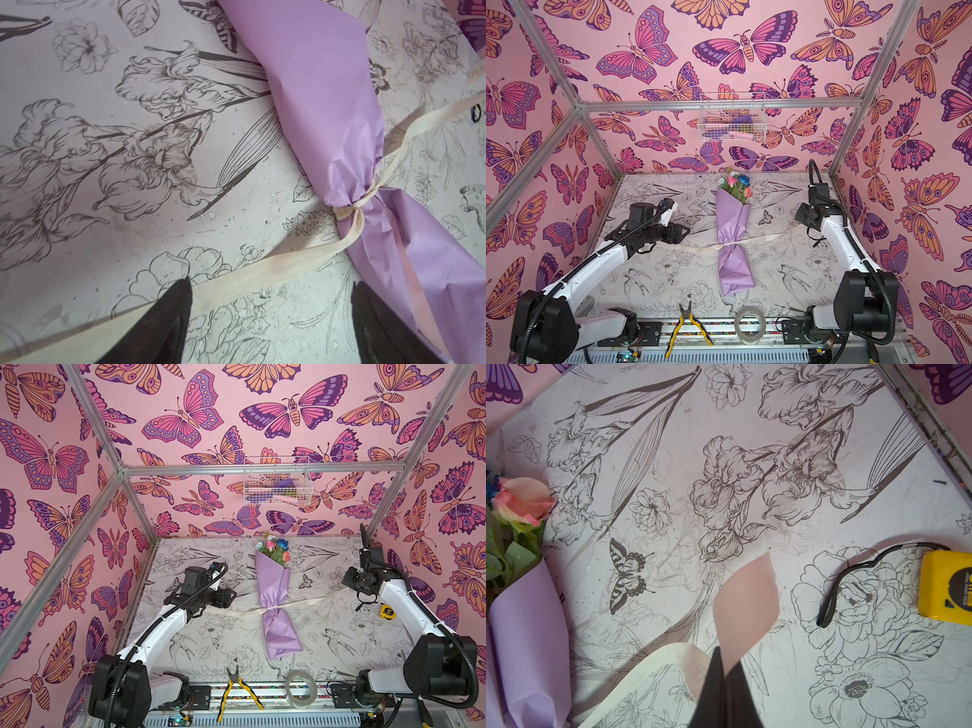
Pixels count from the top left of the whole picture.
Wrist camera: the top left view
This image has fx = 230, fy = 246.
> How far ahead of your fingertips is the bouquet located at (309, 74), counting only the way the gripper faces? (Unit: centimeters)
19.2
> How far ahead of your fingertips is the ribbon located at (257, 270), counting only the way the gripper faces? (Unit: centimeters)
10.0
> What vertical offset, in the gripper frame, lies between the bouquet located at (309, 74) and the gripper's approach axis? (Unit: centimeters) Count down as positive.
-6.2
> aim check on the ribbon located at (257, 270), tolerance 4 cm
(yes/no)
no
